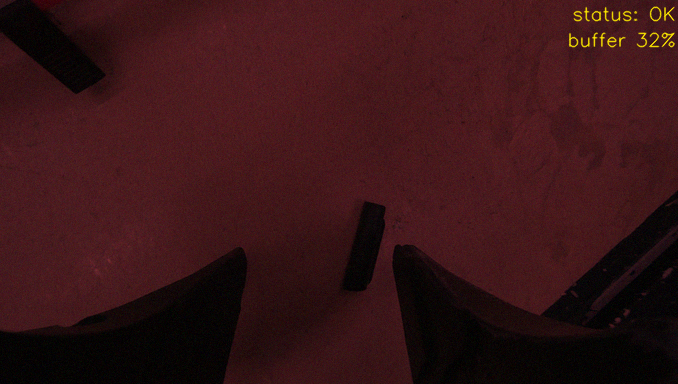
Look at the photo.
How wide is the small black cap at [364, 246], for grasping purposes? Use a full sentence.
The real-world width of the small black cap at [364, 246] is close to 0.5 in.
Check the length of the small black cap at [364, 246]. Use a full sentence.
Physically, the small black cap at [364, 246] is about 1.7 in in length.
